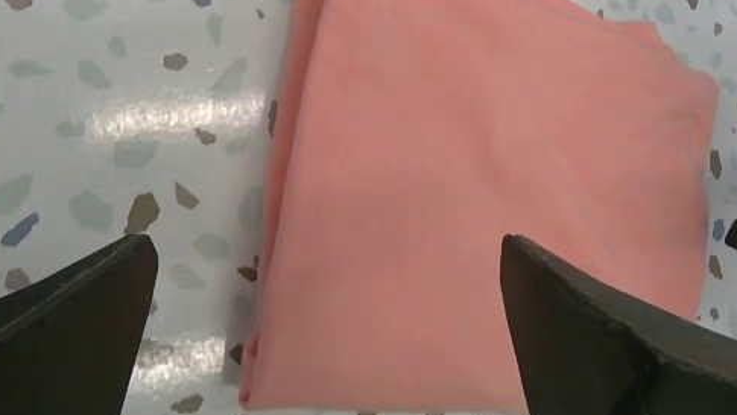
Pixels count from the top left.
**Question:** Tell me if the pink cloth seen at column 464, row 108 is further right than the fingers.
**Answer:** yes

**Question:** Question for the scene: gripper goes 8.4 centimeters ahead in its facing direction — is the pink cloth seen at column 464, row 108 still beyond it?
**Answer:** yes

